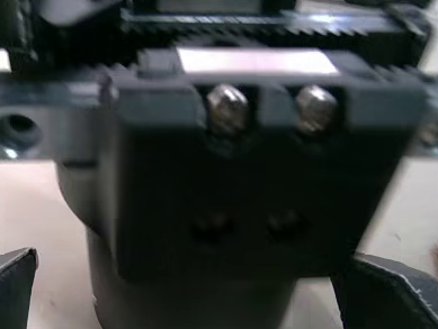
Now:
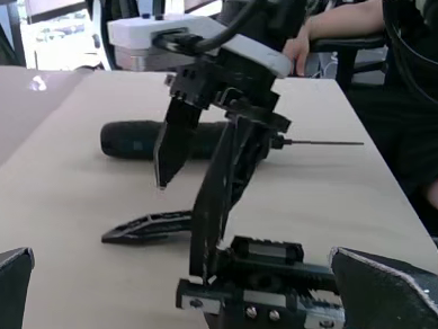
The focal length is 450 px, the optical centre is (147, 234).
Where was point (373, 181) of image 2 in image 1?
out of view
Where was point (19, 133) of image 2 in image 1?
out of view
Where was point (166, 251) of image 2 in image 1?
hidden
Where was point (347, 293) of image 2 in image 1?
on the gripper
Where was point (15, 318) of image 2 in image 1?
on the gripper
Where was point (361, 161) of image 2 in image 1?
out of view
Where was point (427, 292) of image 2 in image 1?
on the gripper
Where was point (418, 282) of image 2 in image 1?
on the gripper
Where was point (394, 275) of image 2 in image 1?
on the gripper
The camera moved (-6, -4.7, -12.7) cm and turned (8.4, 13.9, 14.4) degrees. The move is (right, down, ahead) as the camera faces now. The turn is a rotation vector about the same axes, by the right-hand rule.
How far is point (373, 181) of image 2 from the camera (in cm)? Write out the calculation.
Match in image 1: out of view, so can't triangulate
Estimated depth: about 41.6 cm
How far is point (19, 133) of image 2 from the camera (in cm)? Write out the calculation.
Match in image 1: out of view, so can't triangulate
Estimated depth: about 52.5 cm
